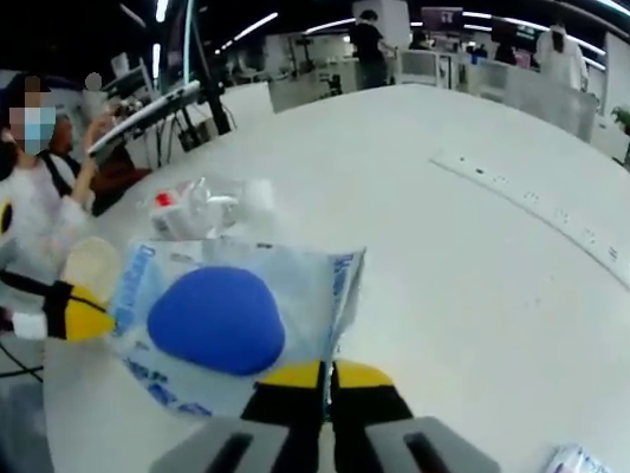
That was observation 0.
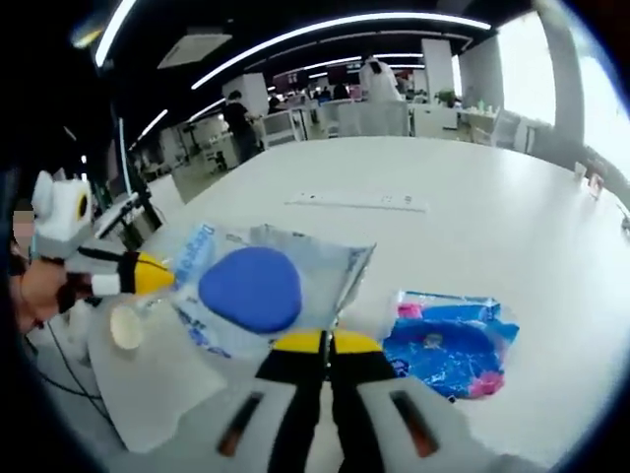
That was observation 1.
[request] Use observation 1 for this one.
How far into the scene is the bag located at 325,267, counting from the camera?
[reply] around 0.156 m
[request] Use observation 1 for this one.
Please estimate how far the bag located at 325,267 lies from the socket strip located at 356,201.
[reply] around 0.264 m
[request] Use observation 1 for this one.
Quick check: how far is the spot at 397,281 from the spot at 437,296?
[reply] around 0.052 m
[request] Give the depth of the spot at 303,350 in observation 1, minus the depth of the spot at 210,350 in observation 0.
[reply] -0.044 m
